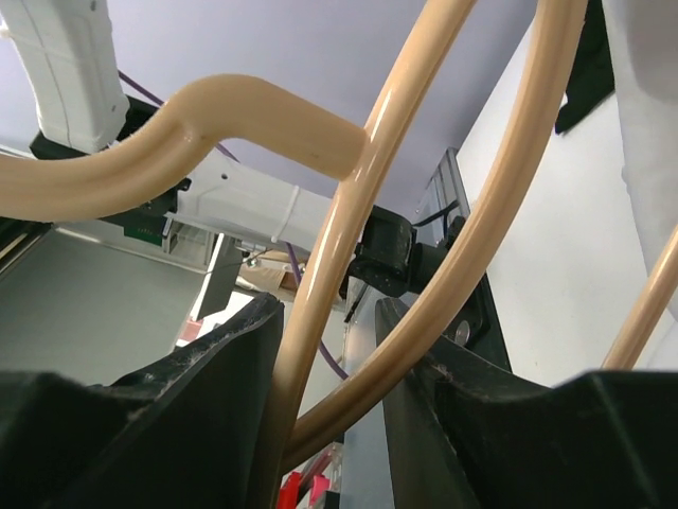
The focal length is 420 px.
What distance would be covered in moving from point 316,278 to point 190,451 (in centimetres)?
4.1

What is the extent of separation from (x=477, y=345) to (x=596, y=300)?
160 mm

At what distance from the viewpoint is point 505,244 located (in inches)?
17.37

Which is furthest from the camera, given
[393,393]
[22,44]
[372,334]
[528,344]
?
[372,334]

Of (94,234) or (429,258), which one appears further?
(94,234)

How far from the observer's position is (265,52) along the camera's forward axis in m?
0.640

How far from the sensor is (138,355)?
2.783 metres

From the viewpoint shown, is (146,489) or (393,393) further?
(393,393)

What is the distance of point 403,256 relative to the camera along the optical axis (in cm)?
46.7

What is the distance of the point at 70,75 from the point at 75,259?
3468mm

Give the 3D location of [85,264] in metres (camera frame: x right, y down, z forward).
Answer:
(-1.958, 0.103, 3.217)

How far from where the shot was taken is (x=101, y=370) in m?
2.637

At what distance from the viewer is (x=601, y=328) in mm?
281

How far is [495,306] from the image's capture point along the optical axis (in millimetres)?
424

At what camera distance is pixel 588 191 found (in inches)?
13.30

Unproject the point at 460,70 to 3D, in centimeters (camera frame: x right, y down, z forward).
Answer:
(18.9, -27.5, 63.0)

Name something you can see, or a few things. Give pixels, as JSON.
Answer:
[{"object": "hanger", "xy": [265, 117]}]

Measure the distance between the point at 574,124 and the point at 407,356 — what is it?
0.389 meters
